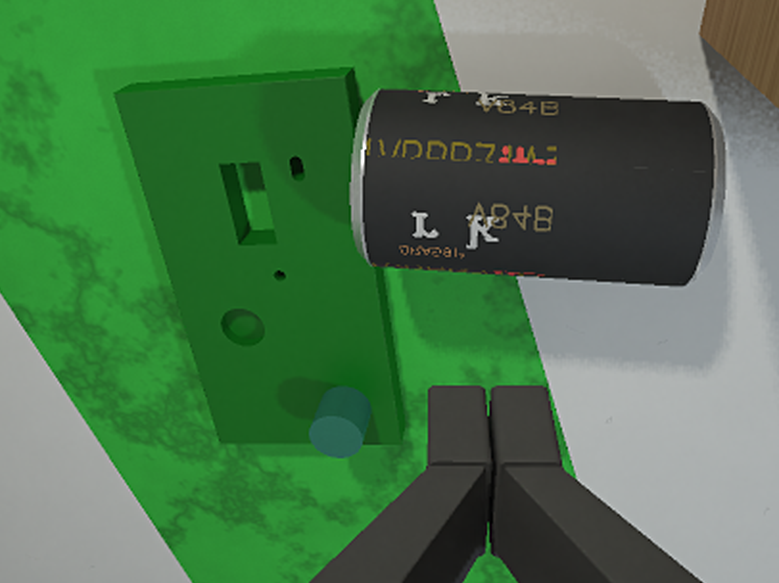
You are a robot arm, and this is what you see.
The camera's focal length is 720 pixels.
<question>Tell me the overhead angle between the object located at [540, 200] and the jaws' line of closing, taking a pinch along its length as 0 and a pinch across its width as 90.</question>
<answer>Roughly 0 deg</answer>
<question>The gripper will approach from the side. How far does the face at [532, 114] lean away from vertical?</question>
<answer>Roughly 19 deg</answer>
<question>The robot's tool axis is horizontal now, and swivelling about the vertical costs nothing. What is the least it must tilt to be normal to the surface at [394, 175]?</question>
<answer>Roughly 65 deg</answer>
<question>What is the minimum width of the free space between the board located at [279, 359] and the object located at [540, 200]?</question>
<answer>Roughly 4 mm</answer>
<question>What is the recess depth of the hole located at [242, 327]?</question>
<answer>Roughly 6 mm</answer>
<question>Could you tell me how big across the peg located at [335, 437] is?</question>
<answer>Roughly 25 mm</answer>
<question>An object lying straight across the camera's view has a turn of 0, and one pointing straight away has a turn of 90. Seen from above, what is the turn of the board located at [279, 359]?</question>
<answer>Roughly 83 deg</answer>
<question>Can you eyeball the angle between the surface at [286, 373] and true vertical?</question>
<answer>Roughly 90 deg</answer>
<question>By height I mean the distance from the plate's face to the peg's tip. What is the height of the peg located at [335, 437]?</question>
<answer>Roughly 22 mm</answer>
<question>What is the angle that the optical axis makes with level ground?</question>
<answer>Roughly 58 deg</answer>
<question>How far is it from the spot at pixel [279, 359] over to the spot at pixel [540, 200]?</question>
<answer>Roughly 164 mm</answer>
